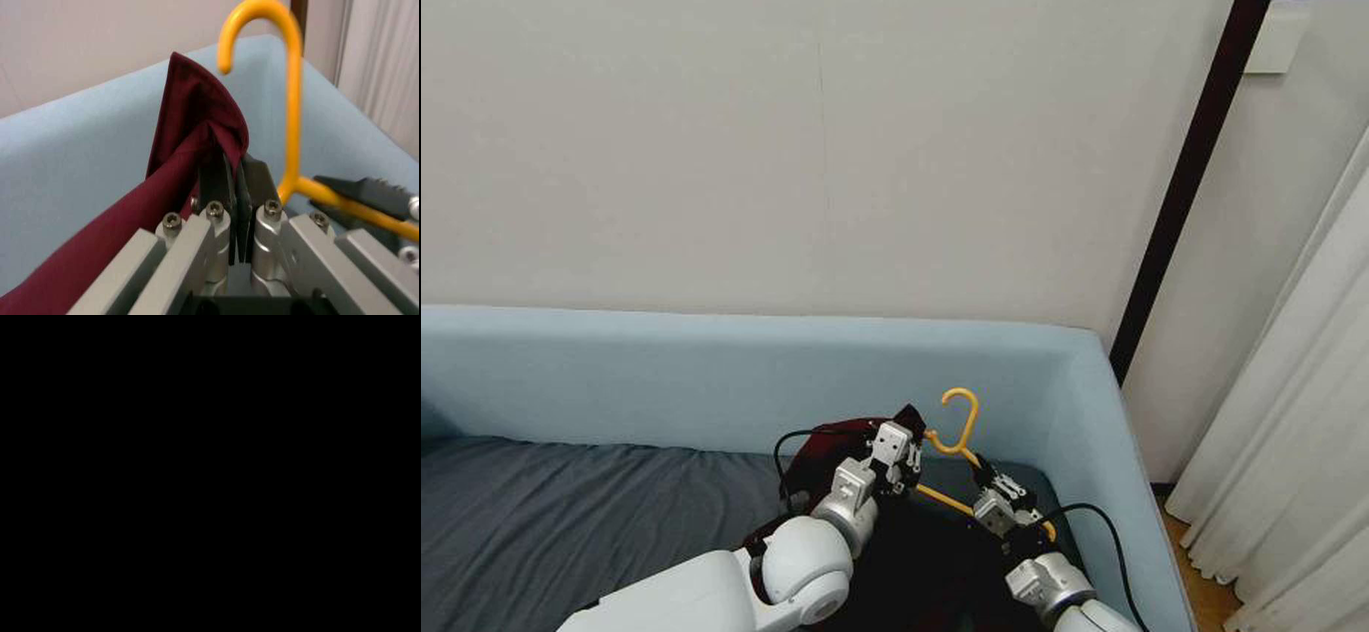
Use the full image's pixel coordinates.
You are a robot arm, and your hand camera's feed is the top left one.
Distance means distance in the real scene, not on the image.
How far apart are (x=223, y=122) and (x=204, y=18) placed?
526 mm

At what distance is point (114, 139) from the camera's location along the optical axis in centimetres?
45.8

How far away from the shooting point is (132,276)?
6.5 cm

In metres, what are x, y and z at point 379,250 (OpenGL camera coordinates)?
(0.058, -0.023, -0.070)

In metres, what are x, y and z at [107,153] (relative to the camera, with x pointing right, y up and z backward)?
(-0.216, 0.010, -0.459)

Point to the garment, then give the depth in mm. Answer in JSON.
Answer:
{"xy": [196, 130], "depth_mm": 144}

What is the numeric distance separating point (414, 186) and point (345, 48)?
2.167 ft

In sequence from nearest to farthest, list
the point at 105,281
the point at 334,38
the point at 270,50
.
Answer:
the point at 105,281, the point at 270,50, the point at 334,38

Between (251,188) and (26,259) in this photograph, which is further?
(26,259)

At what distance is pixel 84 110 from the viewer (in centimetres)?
44.2

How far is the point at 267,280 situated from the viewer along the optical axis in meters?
0.096

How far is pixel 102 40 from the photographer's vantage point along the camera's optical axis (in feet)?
1.577

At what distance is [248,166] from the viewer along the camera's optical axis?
119 millimetres

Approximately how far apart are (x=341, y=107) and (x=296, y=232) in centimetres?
48.0

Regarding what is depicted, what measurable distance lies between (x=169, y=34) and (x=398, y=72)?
0.793m

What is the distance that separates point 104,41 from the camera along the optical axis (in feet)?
1.585

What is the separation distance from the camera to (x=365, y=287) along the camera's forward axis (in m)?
0.058

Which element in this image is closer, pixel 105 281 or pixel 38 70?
pixel 105 281
